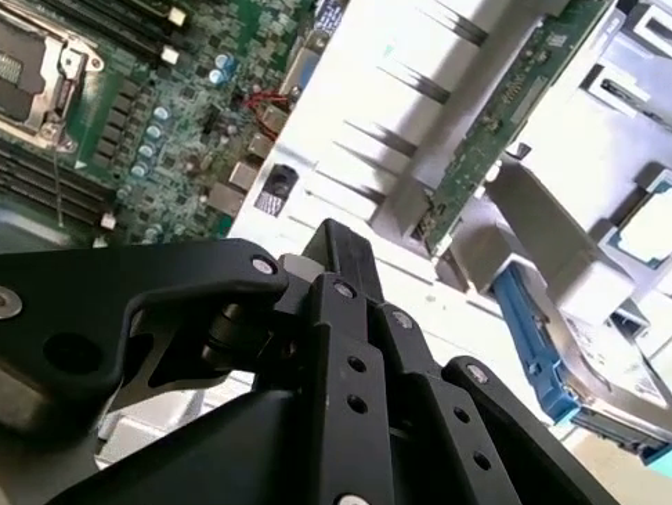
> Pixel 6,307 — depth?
6.8 centimetres.
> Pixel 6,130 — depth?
32.9 centimetres.
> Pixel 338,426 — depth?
7.3 centimetres.
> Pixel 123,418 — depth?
25.0 centimetres.
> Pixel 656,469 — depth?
29.4 centimetres.
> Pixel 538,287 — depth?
36.1 centimetres.
